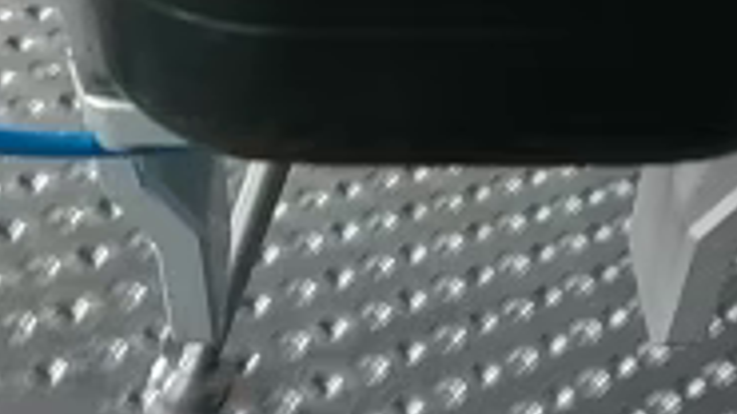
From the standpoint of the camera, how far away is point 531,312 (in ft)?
1.081

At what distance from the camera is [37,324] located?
0.261m

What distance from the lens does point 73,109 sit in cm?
32.8

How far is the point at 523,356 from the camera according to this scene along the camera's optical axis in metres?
0.314

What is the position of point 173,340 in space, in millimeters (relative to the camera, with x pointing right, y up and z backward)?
(-43, -30, -266)

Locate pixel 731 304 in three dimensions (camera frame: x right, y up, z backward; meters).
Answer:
(0.109, -0.030, -0.367)

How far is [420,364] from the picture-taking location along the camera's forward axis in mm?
294

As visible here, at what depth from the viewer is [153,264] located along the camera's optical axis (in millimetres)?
289

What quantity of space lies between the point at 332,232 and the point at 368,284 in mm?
22

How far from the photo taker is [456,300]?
1.046 ft

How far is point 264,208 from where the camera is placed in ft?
0.771

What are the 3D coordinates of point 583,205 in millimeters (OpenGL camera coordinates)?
(68, 1, -382)

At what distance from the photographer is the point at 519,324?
1.055ft
